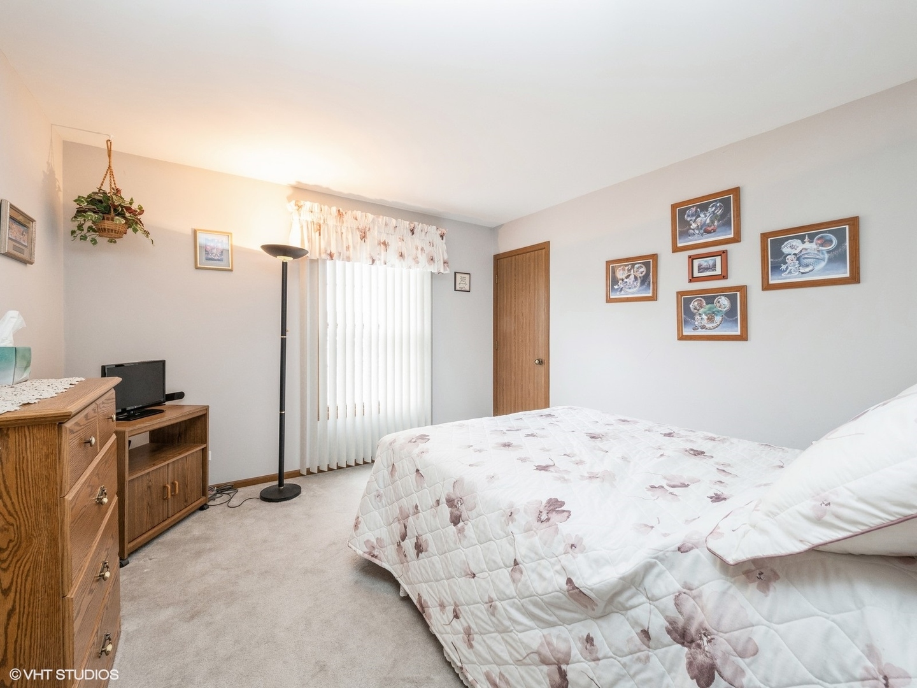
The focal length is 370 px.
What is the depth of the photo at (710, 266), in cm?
251.8
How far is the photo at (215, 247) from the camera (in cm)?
276.1
